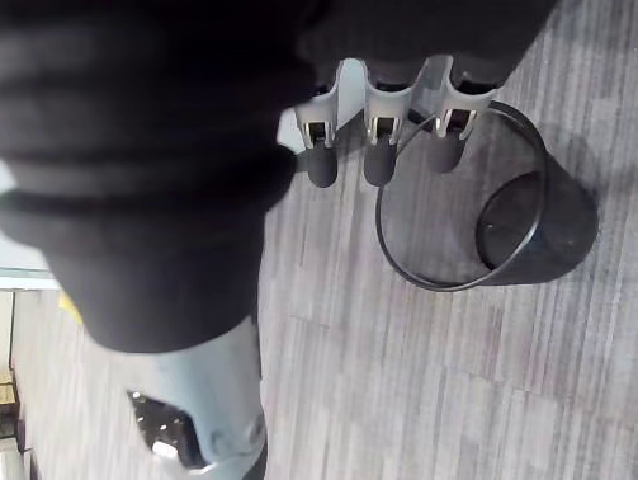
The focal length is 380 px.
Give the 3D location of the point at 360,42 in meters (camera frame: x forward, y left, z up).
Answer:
(0.058, -0.006, 0.028)

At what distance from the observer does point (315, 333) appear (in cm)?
99.3

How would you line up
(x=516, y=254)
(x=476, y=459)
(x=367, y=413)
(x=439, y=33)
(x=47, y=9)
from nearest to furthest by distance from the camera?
1. (x=47, y=9)
2. (x=439, y=33)
3. (x=516, y=254)
4. (x=476, y=459)
5. (x=367, y=413)

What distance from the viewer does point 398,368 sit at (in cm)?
78.0

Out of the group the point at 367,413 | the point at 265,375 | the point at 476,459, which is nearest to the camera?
the point at 476,459

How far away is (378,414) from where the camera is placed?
31.37 inches

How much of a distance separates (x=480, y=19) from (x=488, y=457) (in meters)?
0.733

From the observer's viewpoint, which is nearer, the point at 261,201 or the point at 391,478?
the point at 261,201

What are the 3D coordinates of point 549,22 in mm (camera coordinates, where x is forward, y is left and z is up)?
(674, -383, 359)

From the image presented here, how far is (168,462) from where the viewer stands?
7.0cm

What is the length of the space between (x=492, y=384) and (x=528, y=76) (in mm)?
526

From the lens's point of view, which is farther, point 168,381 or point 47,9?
point 168,381

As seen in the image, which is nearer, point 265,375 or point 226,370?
point 226,370

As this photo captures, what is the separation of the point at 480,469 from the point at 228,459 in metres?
0.714

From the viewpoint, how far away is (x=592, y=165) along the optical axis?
0.588 metres

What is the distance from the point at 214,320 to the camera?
59 millimetres

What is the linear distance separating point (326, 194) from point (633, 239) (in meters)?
0.674

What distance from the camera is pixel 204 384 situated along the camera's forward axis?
63mm

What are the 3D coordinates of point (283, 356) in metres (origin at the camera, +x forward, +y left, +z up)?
(1.081, 0.103, -0.333)

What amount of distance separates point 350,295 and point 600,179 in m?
0.529

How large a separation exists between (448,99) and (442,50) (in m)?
0.045

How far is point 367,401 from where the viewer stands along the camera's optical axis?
82.7 cm

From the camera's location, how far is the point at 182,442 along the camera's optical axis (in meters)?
0.067
